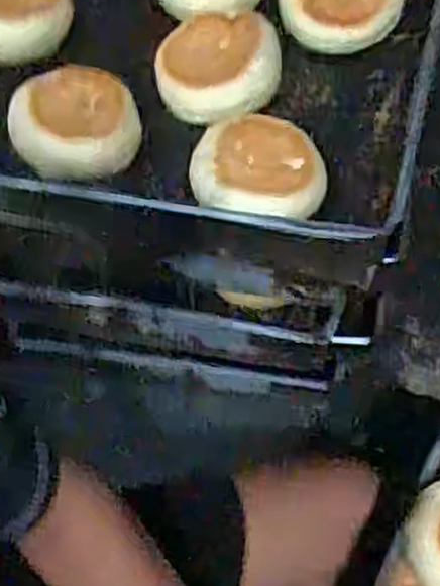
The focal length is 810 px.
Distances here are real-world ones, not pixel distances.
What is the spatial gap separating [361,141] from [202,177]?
16.4cm

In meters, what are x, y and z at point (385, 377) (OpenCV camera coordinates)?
(0.179, 0.092, 0.868)

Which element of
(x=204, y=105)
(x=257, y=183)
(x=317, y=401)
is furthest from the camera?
(x=317, y=401)

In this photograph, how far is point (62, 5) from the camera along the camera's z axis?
28.25 inches

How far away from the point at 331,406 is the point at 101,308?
0.945ft

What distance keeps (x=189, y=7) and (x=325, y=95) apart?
0.13 m

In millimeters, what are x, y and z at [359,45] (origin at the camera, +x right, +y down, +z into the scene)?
(112, -196, 674)

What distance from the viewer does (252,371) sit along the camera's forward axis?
2.779ft

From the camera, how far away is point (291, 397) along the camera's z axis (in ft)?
2.85

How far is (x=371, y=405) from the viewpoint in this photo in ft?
2.88

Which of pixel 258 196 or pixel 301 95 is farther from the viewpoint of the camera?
pixel 301 95

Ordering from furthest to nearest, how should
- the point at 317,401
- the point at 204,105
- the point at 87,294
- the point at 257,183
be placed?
the point at 317,401 > the point at 87,294 > the point at 204,105 > the point at 257,183

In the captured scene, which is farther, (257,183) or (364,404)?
(364,404)

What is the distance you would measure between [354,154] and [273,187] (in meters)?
0.13

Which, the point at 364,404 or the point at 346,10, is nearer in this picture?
the point at 346,10

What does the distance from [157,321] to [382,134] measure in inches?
10.13

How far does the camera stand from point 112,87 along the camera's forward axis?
0.65m

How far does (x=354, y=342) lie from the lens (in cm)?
78.7

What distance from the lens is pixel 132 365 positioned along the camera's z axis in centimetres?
85.7

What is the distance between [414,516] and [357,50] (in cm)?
37.2

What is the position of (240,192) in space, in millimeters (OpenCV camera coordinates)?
(15, -70, 585)

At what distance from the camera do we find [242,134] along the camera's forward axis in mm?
609

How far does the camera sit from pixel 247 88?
630 millimetres
